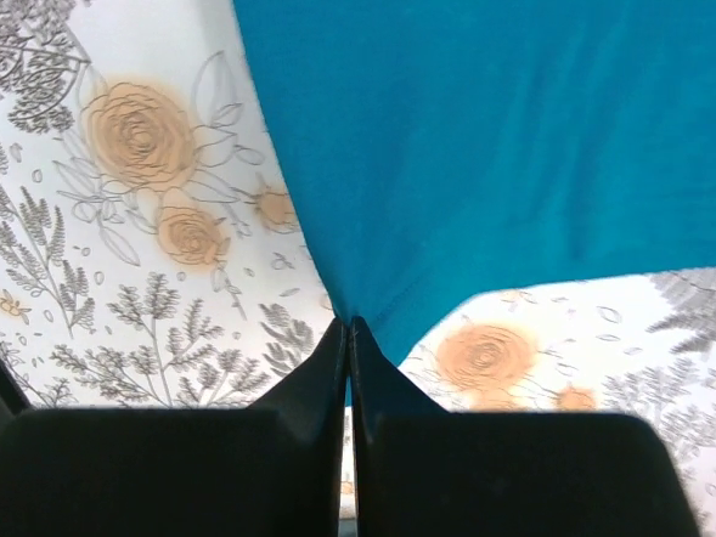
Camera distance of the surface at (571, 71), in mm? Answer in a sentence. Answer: Along the camera's viewing axis, the surface at (571, 71) is 155 millimetres out.
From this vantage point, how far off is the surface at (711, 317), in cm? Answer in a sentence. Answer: The surface at (711, 317) has a depth from the camera of 20.7 centimetres.
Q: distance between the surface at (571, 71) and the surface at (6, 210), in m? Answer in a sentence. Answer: Between the surface at (571, 71) and the surface at (6, 210), the distance is 0.218 metres.
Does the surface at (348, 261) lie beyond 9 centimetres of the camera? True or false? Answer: true
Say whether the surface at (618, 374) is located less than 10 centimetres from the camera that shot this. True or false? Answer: false
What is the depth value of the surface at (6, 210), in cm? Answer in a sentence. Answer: The surface at (6, 210) has a depth from the camera of 18.9 centimetres.
